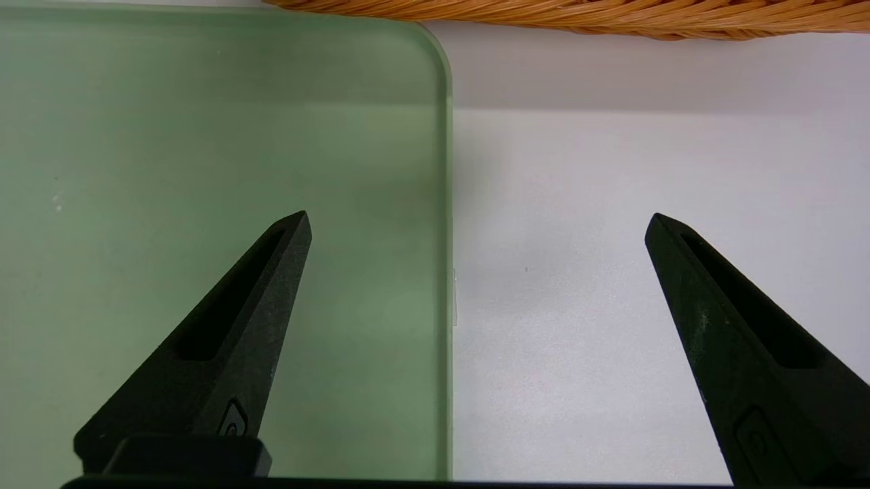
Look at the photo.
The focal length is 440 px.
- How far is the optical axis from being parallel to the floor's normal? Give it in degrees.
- 3°.
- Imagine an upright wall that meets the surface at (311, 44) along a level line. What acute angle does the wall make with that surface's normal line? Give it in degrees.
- 7°.
